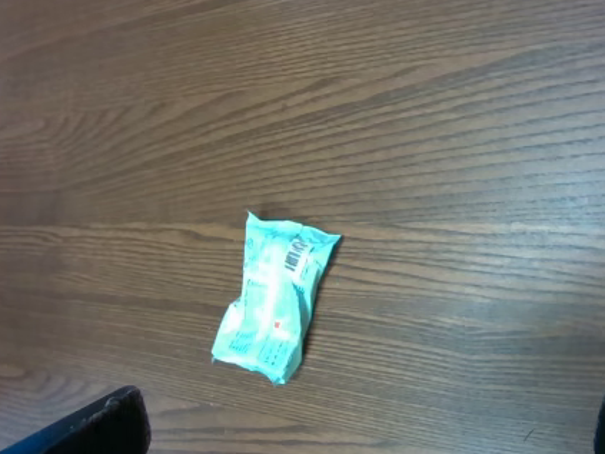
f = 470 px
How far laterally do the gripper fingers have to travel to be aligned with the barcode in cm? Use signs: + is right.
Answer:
-5.8
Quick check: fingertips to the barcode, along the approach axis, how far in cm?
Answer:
26.3
